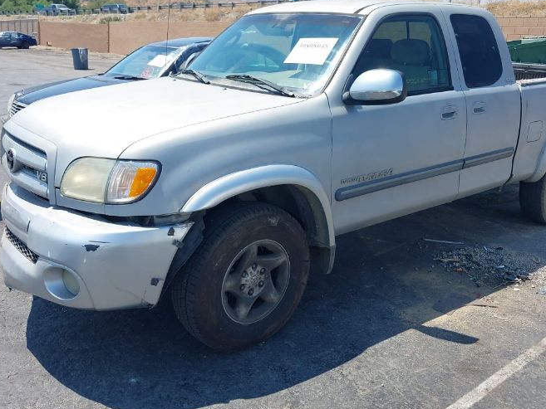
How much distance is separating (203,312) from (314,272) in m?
1.69

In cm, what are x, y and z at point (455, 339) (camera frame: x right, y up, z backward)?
(117, -87, -384)

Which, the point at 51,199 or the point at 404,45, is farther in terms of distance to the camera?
the point at 404,45

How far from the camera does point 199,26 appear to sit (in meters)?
32.9

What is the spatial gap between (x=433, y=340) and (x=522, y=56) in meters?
9.23

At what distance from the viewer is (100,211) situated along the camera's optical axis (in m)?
3.08

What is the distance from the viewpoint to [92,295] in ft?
10.1

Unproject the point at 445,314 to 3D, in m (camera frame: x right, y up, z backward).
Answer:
(1.20, -0.77, -4.18)

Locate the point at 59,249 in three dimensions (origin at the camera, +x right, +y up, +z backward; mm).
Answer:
(-1075, -225, -3050)

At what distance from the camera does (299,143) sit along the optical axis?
3.56 m

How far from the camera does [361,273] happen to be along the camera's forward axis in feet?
15.8

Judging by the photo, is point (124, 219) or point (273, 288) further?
point (273, 288)

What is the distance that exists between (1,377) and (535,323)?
336 centimetres

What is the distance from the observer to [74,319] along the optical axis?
4010 mm

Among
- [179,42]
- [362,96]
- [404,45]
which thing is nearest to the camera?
[362,96]

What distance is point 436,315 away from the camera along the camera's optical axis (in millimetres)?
4163

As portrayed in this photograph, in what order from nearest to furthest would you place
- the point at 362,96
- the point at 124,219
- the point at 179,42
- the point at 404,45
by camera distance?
the point at 124,219
the point at 362,96
the point at 404,45
the point at 179,42

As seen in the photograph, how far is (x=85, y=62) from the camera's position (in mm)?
24010

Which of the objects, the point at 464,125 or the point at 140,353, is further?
the point at 464,125

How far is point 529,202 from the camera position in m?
5.85

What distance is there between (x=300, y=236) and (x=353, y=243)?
1844 millimetres

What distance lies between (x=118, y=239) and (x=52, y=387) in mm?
961

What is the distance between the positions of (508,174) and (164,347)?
3282mm
